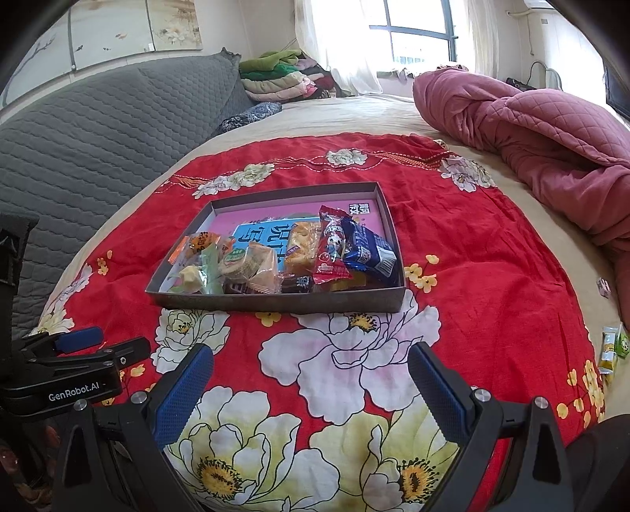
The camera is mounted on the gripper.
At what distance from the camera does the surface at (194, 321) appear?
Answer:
24.6 cm.
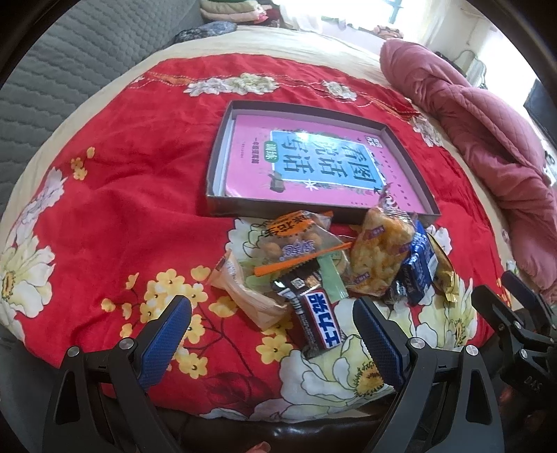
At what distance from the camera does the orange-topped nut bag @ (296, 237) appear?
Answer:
16.4 cm.
